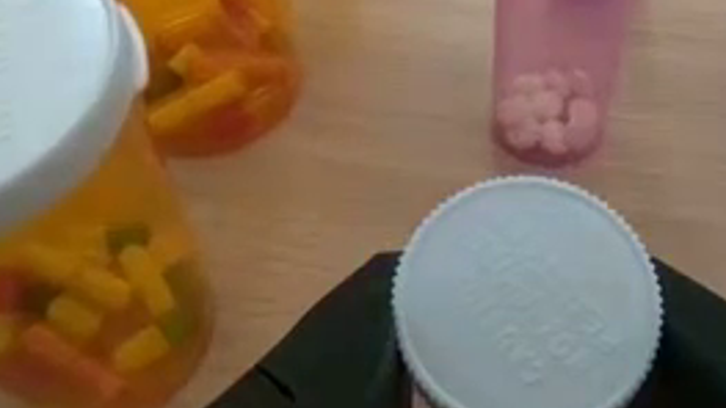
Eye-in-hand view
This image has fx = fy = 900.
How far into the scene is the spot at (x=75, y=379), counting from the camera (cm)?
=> 13.6 centimeters or so.
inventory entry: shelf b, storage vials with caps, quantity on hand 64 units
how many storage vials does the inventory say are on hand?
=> the inventory lists 64 units on hand.
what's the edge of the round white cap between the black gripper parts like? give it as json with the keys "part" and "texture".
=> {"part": "cap edge", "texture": "ridged"}
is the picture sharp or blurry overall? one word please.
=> blurry
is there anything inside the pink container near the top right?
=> yes, small pale pink pieces
